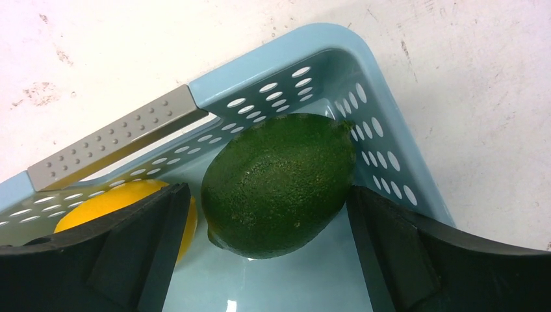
A grasp on the grey handle requires a jaw opening of about 14 mm.
Along the camera's viewing axis, the green lime is 125 mm out.
The straight-line distance between the grey handle at (x=110, y=146) and the green lime at (x=279, y=181) is 71 mm.
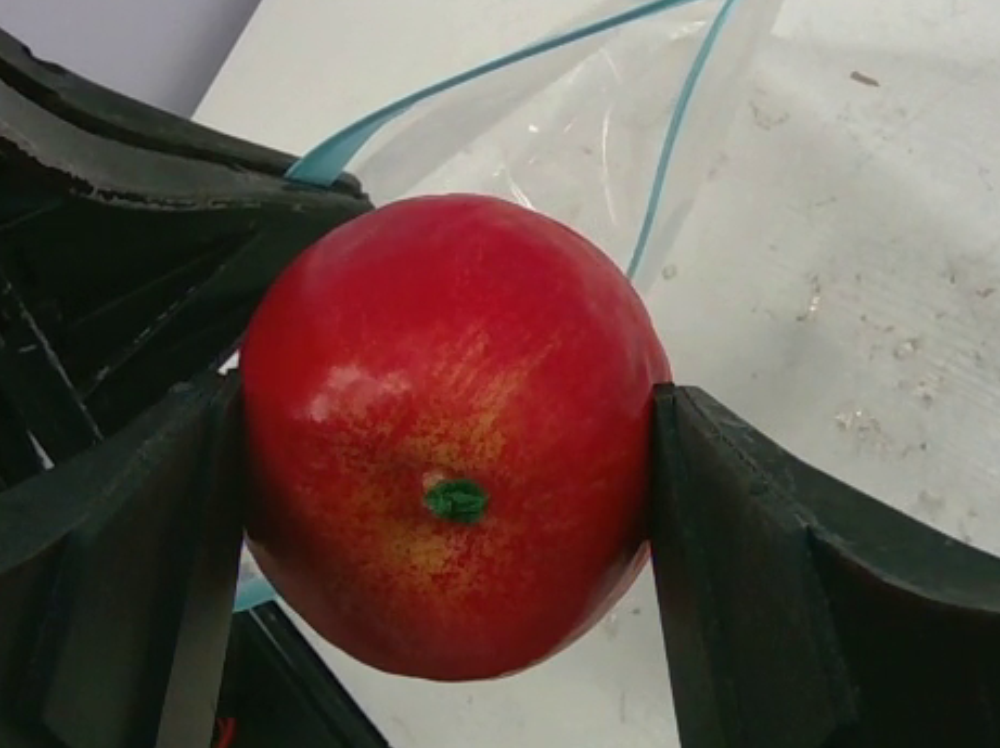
A grasp on the red apple requires a jaw opening of about 58 mm.
Along the camera's viewing axis, the red apple is 122 mm out.
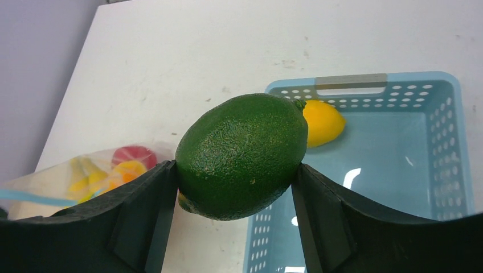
A grasp on the green lime requires a jaw opening of about 70 mm.
Along the camera's viewing axis, the green lime is 118 mm out.
